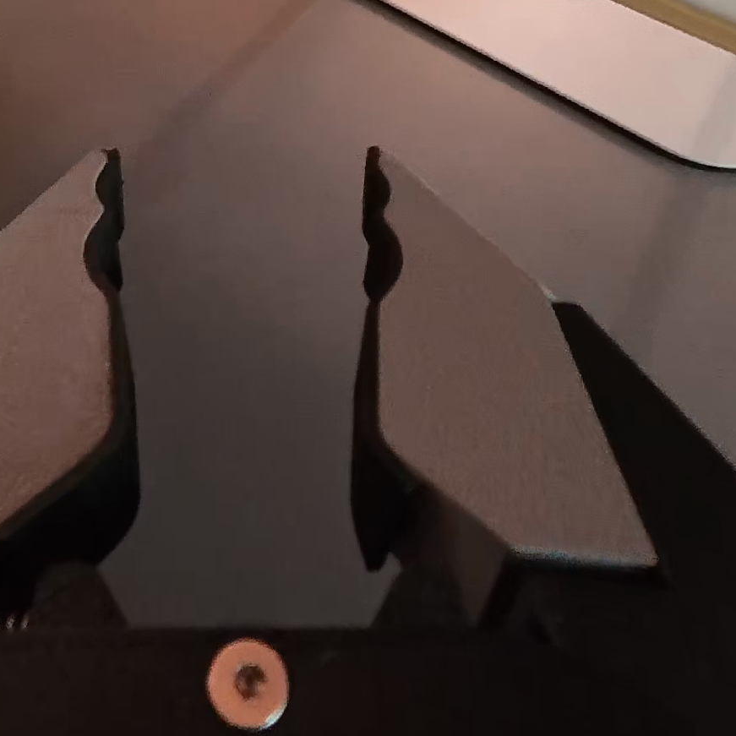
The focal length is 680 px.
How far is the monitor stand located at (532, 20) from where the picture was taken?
From the viewpoint of this photo, the monitor stand located at (532, 20) is 23.8 cm away.
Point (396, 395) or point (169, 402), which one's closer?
Of the two, point (169, 402) and point (396, 395), the one nearest the camera is point (396, 395).
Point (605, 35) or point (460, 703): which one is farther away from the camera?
Depth comparison of point (605, 35) and point (460, 703): the farther is point (605, 35).
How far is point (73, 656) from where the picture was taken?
In camera coordinates, point (73, 656) has a depth of 5.4 cm.
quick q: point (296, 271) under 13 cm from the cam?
No.
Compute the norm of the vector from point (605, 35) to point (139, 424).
Point (605, 35) and point (139, 424) sit about 20.4 cm from each other.
